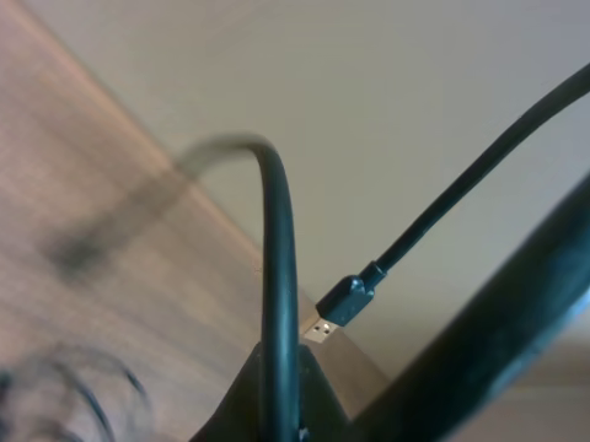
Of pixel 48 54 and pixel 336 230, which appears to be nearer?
pixel 48 54

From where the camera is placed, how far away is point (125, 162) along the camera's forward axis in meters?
0.50

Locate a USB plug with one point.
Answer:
[325,325]

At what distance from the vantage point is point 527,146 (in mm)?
478

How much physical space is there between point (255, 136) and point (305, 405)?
0.48 metres

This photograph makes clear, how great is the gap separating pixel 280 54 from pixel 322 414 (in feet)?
1.40

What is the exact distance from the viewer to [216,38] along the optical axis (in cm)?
42.7

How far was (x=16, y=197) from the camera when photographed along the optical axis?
374 mm

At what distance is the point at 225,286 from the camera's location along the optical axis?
60.4 cm

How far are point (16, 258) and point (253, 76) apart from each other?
30.6cm

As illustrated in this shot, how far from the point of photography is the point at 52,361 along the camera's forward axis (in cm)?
36.6

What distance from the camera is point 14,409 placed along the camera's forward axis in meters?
0.33

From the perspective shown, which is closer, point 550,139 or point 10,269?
point 10,269

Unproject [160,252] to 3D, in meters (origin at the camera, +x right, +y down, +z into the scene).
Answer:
(-0.174, 0.041, 0.511)

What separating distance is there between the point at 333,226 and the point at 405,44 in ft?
0.99

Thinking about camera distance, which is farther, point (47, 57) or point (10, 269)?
point (47, 57)

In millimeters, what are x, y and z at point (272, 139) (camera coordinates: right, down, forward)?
(-30, -107, 521)

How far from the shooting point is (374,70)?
17.00 inches
